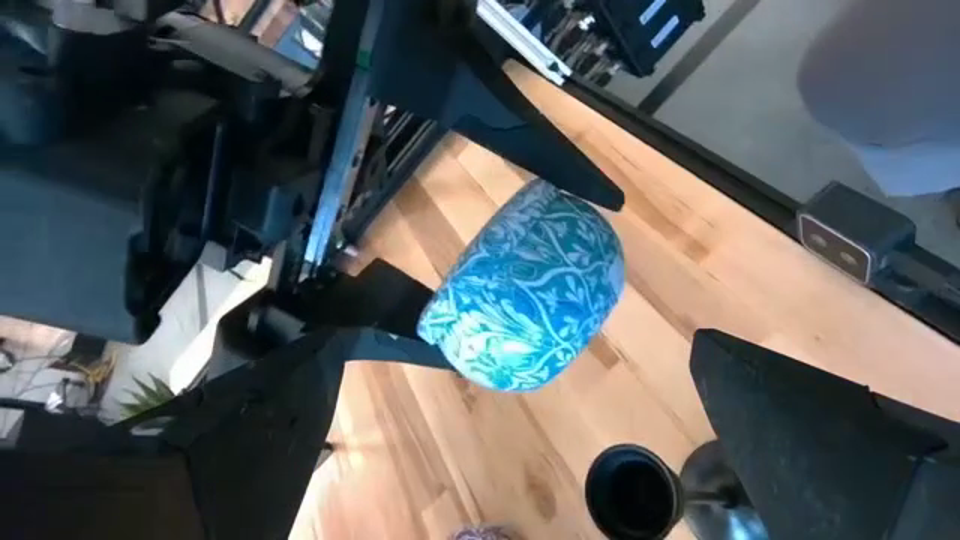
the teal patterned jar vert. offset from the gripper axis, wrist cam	up: 9 mm
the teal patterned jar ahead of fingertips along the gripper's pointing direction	9 mm
